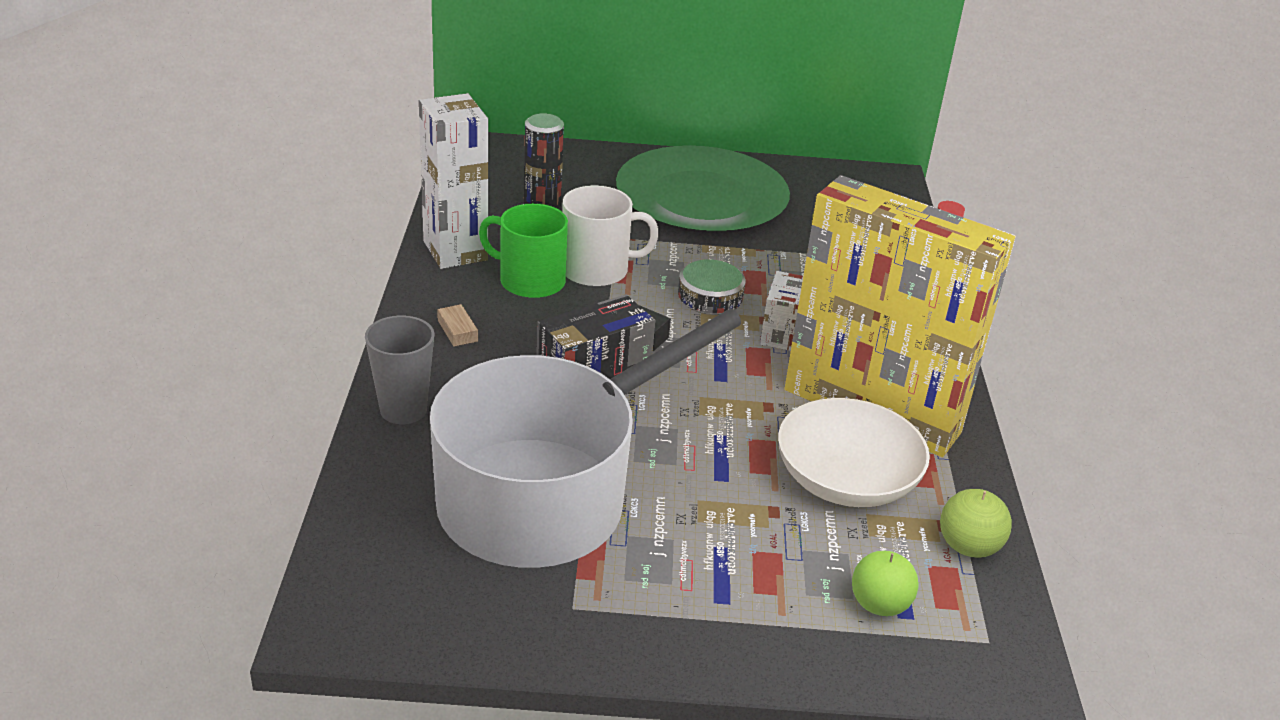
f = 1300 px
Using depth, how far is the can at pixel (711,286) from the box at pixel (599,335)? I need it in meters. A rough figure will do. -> approx. 0.2 m
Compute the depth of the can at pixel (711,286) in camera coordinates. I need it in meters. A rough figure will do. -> approx. 1.7 m
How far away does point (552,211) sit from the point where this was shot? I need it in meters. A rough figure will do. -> approx. 1.7 m
